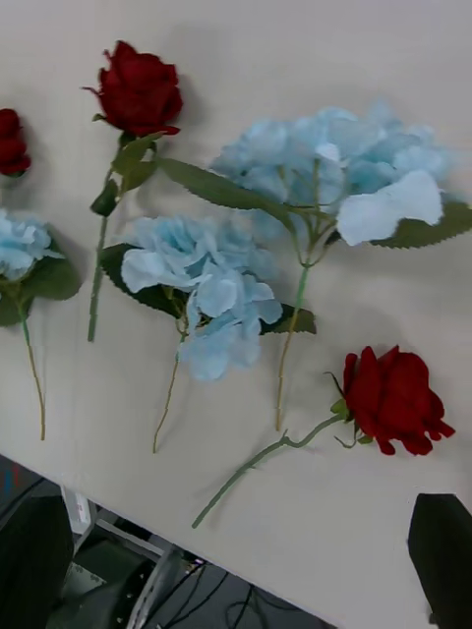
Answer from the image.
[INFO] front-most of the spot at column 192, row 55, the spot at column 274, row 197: the spot at column 274, row 197
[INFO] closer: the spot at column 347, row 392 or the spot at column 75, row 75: the spot at column 347, row 392
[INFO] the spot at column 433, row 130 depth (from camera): 28.4 cm
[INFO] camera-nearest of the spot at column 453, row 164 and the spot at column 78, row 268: the spot at column 453, row 164
